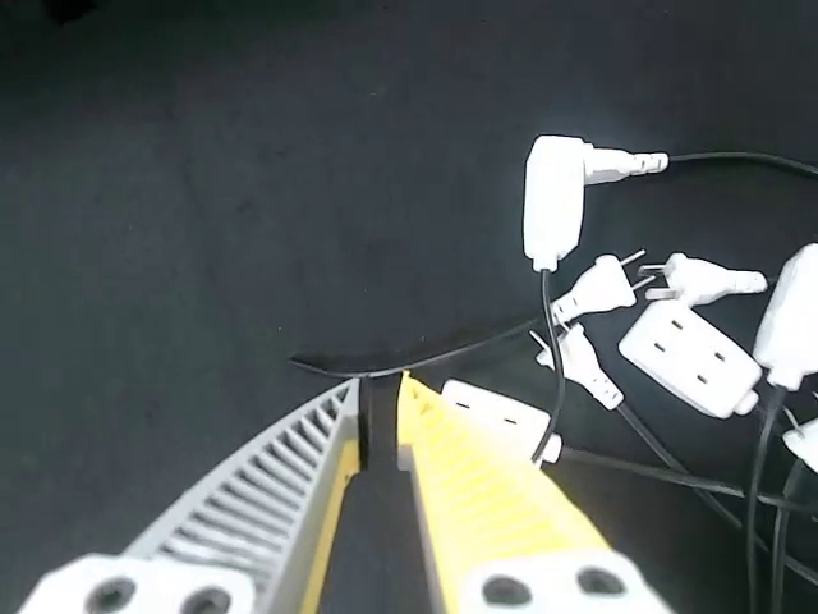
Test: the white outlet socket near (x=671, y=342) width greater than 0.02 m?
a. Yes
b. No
a.
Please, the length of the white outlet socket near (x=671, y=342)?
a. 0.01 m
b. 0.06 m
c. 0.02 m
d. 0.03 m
b.
